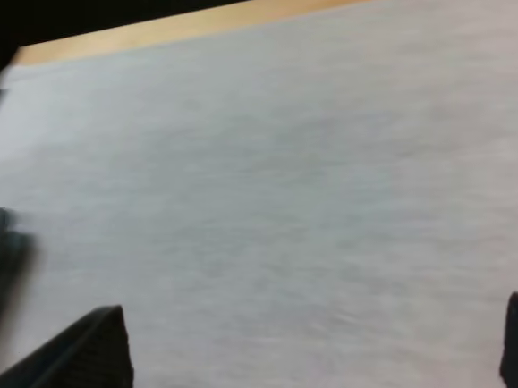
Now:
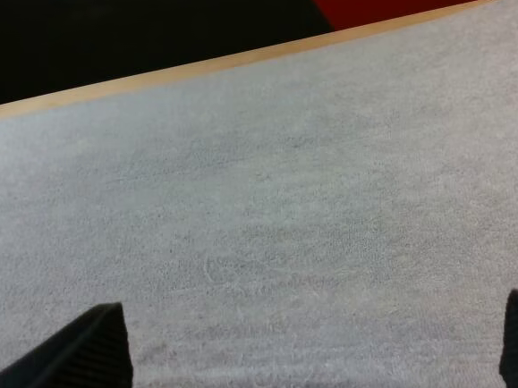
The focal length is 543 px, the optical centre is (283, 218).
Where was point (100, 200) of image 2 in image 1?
[192, 199]
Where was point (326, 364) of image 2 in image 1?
out of view
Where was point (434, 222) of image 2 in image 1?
out of view
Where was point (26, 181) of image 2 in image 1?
[117, 155]
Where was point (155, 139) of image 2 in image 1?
[245, 120]
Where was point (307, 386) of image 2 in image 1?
out of view
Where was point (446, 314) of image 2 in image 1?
out of view
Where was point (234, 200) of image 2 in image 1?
[333, 230]
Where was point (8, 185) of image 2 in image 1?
[100, 158]
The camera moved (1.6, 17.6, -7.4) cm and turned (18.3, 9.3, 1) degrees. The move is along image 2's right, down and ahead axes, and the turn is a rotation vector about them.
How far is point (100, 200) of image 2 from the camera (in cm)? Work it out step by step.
In image 1: (192, 199)
Lens distortion: small
With the camera's turn undone = (192, 199) rotated by (-18.3, -9.3, -1) degrees = (92, 383)
Disparity in y = 383 − 200 = 183 px
Pixels from centre = 383 − 218 = 165 px
Depth = (focal length × move down − pixels from centre × move ahead) / disparity = (543 × 17.6 − 165 × (-7.4)) / 183 = (9556.8 − (-1221)) / 183 = 10777.8 / 183 = 58.9 cm
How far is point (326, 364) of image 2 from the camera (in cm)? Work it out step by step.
In image 1: out of view, so can't triangulate
Estimated depth ≈ 36.6 cm
